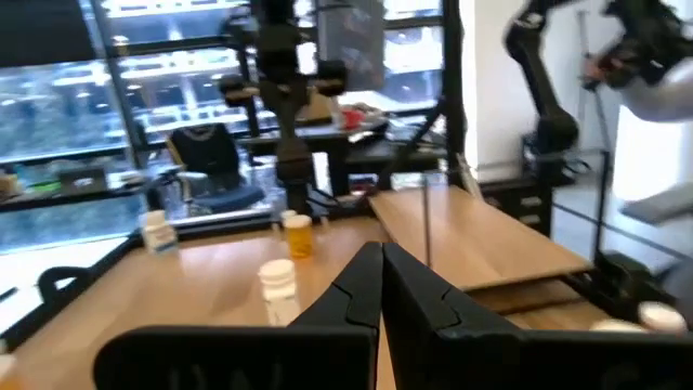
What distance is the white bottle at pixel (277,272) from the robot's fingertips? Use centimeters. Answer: approx. 30.6 cm
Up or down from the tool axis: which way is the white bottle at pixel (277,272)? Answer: down
